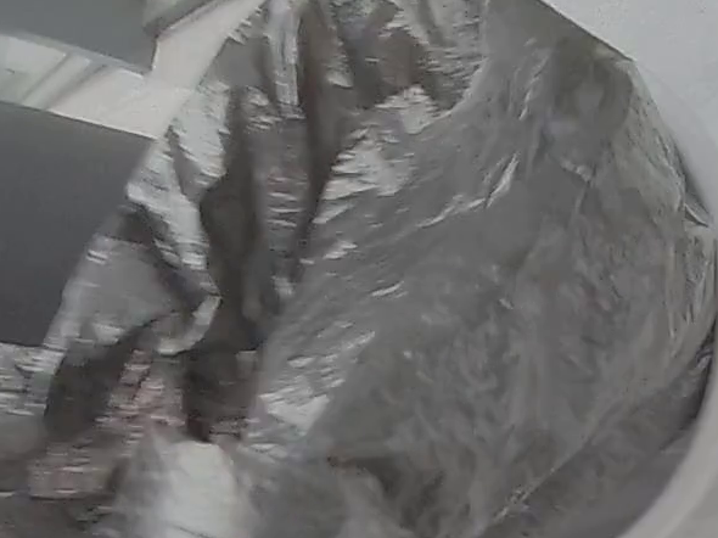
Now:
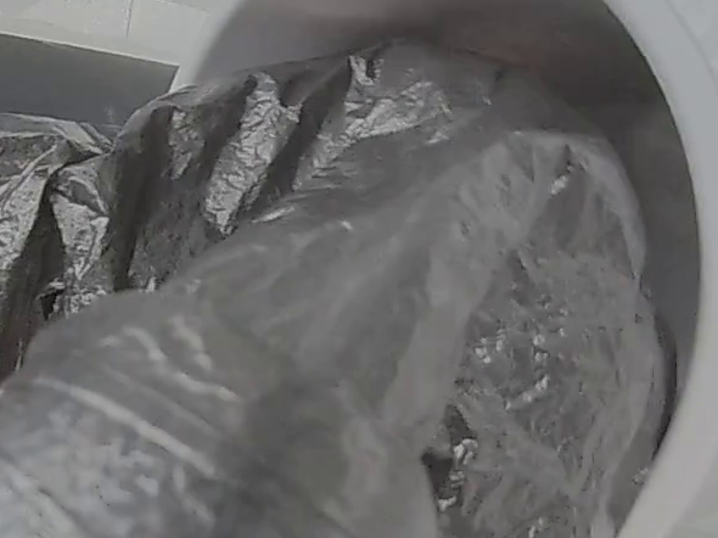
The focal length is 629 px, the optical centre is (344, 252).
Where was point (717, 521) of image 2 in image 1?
out of view
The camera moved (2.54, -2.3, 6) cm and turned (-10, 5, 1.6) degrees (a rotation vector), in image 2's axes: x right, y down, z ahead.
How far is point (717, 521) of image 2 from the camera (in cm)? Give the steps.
In image 1: out of view, so can't triangulate
Estimated depth ≈ 31.2 cm
